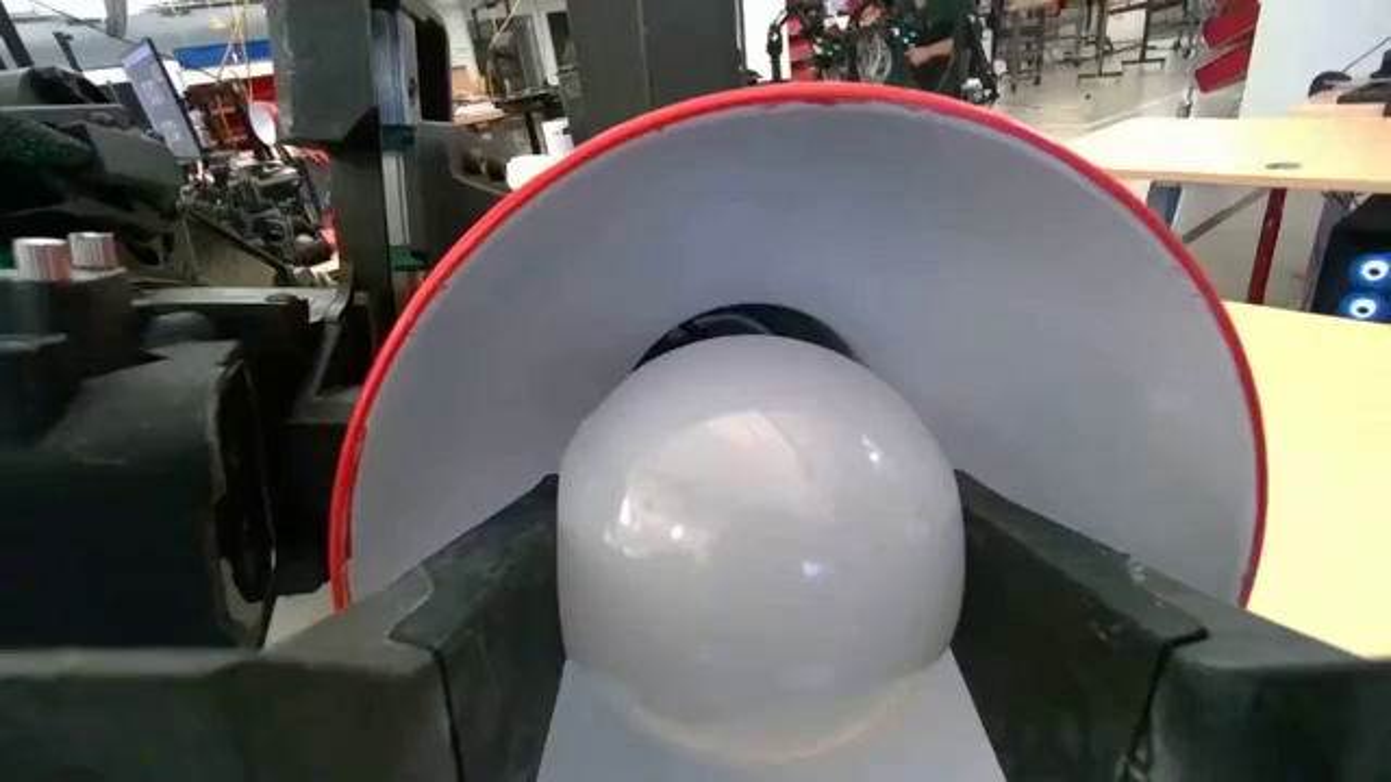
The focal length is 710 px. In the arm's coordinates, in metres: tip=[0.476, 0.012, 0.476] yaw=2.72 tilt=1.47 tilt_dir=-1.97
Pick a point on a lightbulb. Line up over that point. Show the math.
Lightbulb: at (759, 511)
Going straight down, the gripper lands at: (761, 509)
Offset right in the image ≈ 0.001 m
Offset up in the image ≈ -0.026 m
Image right, in the arm's axes = (cos(yaw), sin(yaw)) = (cos(2.72), sin(2.72)) = (-0.912, 0.409)
Image up, in the arm's axes = (-sin(yaw), cos(yaw)) = (-0.409, -0.912)
Move = offset right · image right + offset up · image up = 0.001 · (-0.912, 0.409) + (-0.026) · (-0.409, -0.912) = (0.010, 0.024) m
Target = tip + move = (0.476, 0.012) + (0.010, 0.024) = (0.486, 0.036) m
Distance to move = √(0.010² + 0.024²) = 0.026 m
Lined up before moving (within 0.02 m)? 0.026 ≥ 0.02, so no
